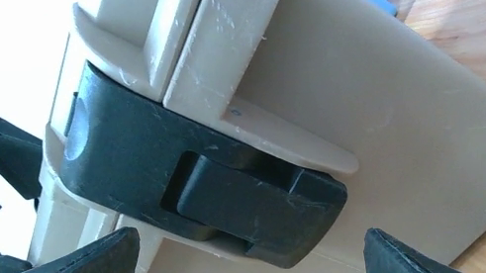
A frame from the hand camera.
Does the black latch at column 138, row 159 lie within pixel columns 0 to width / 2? yes
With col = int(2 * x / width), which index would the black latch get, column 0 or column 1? column 0
